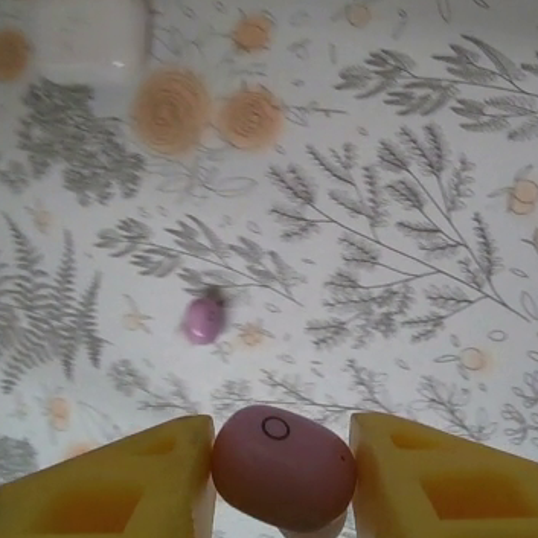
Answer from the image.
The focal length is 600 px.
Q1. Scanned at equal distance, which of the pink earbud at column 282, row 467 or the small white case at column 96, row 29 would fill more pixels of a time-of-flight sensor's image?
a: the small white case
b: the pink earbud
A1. a: the small white case

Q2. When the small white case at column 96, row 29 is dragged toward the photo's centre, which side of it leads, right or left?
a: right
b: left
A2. a: right

